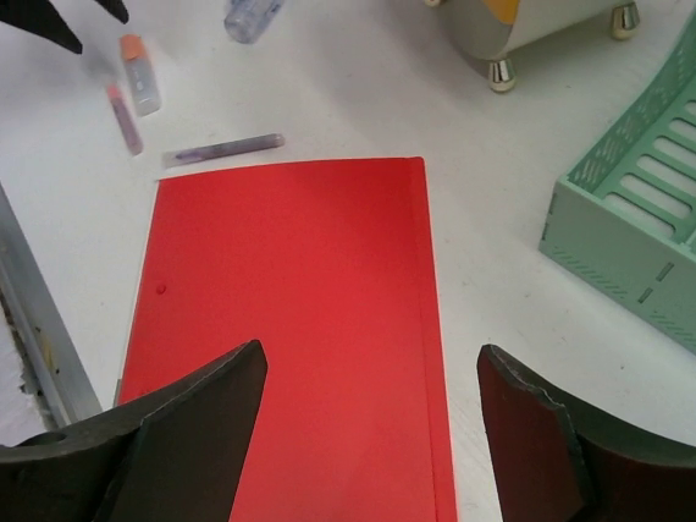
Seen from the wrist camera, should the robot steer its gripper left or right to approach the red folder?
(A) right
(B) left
B
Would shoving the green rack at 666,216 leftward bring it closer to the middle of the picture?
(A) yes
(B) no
A
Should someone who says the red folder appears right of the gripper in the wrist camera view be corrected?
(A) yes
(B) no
A
